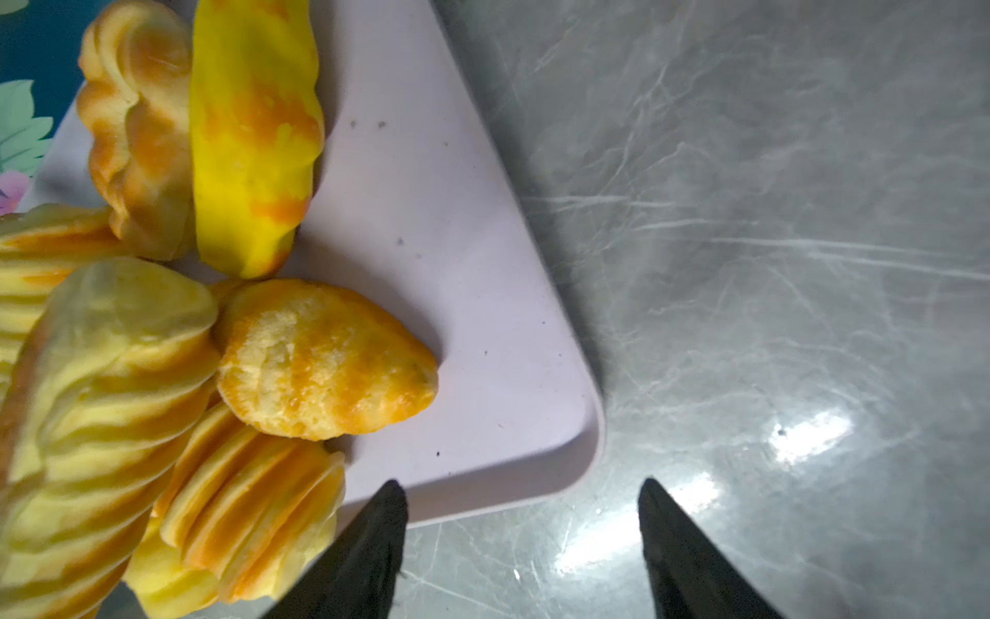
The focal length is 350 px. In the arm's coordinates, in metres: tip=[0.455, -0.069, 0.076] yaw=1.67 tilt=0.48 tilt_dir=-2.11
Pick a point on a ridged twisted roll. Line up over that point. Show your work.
Ridged twisted roll: at (108, 396)
Going straight down, the gripper lands at: (565, 401)
Error right in the picture ≈ -0.114 m
Error up in the picture ≈ 0.022 m
Picture right, in the arm's axes = (cos(yaw), sin(yaw)) = (cos(1.67), sin(1.67)) = (-0.099, 0.995)
Picture up, in the arm's axes = (-sin(yaw), cos(yaw)) = (-0.995, -0.099)
Move = error right * picture right + error up * picture up = -0.114 * (-0.099, 0.995) + 0.022 * (-0.995, -0.099) = (-0.011, -0.116) m
New position = tip + move = (0.455, -0.069) + (-0.011, -0.116) = (0.444, -0.185) m
Length of the move = sqrt((-0.011)^2 + (-0.116)^2) = 0.117 m
Lined up before moving (within 0.02 m)? 0.117 >= 0.02, so no
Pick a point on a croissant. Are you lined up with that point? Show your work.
Croissant: at (135, 56)
Going straight down, the gripper lands at: (565, 401)
Error right in the picture ≈ -0.164 m
Error up in the picture ≈ 0.129 m
Picture right, in the arm's axes = (cos(yaw), sin(yaw)) = (cos(1.67), sin(1.67)) = (-0.099, 0.995)
Picture up, in the arm's axes = (-sin(yaw), cos(yaw)) = (-0.995, -0.099)
Move = error right * picture right + error up * picture up = -0.164 * (-0.099, 0.995) + 0.129 * (-0.995, -0.099) = (-0.112, -0.176) m
New position = tip + move = (0.455, -0.069) + (-0.112, -0.176) = (0.343, -0.245) m
Length of the move = sqrt((-0.112)^2 + (-0.176)^2) = 0.209 m
Lined up (within 0.02 m)? 0.209 >= 0.02, so no
